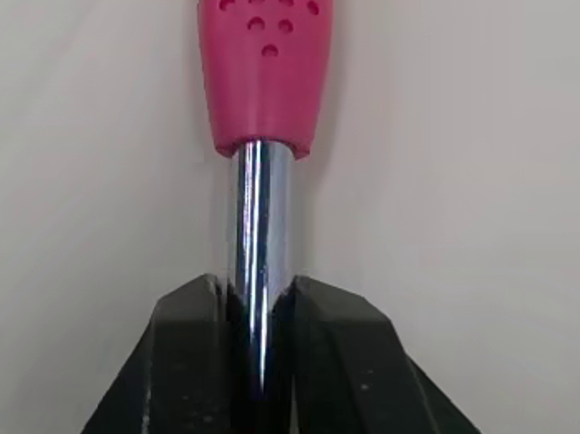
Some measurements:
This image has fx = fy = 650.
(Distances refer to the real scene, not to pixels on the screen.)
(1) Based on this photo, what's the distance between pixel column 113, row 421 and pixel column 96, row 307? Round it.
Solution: 4 cm.
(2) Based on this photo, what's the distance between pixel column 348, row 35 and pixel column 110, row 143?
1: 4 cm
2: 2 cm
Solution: 1: 4 cm
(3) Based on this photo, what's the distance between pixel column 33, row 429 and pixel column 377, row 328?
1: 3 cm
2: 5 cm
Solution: 2: 5 cm
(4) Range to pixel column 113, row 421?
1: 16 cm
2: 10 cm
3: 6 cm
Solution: 3: 6 cm
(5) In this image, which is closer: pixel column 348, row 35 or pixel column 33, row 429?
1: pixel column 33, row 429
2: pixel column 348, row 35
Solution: 1: pixel column 33, row 429
